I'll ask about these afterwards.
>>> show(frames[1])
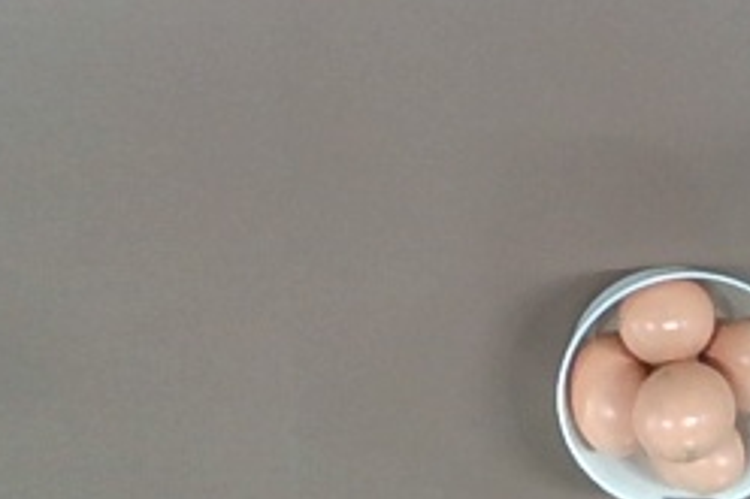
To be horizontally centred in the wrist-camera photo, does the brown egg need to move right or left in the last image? Left.
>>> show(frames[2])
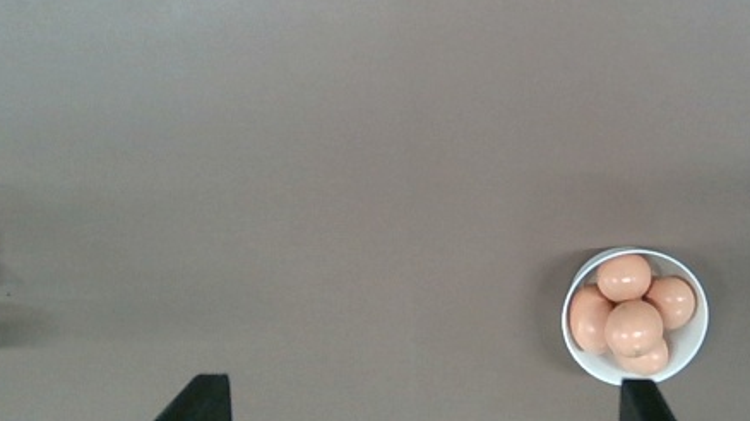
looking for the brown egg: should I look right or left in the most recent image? Right.
